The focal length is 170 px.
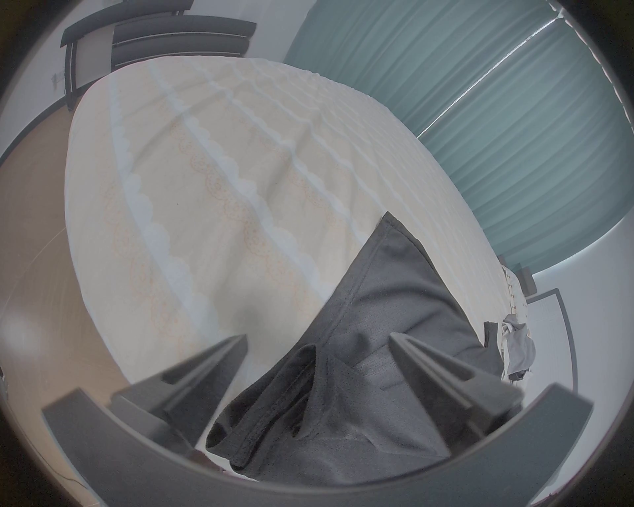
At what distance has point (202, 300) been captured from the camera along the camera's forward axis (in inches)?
3.45

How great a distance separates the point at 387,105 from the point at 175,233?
1.71 metres

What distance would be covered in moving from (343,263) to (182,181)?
0.15 m

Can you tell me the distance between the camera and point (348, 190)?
0.20 m

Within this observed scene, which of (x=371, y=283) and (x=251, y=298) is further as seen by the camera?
(x=371, y=283)

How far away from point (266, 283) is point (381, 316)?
0.10 m

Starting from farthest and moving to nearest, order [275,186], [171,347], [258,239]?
[275,186]
[258,239]
[171,347]

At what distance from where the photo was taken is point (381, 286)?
15.3 cm

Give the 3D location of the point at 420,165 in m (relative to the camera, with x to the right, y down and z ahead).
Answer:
(0.346, -0.292, 0.479)

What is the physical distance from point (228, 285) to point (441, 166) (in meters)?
1.68

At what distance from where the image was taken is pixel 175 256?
0.09 m

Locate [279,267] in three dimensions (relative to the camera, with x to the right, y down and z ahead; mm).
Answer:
(-26, 10, 121)

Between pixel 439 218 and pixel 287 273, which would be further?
pixel 439 218

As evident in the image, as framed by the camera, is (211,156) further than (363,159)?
No

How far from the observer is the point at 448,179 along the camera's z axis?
0.77 meters

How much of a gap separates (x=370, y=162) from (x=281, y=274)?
255 millimetres

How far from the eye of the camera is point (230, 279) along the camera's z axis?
0.10 metres

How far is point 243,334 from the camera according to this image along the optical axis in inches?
3.62

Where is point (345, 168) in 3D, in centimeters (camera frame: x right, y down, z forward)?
(4.0, -11.5, 21.7)

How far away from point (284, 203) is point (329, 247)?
0.06m

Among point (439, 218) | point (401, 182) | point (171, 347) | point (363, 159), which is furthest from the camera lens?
point (439, 218)

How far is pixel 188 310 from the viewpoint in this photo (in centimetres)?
8.2

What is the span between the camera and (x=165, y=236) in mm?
88
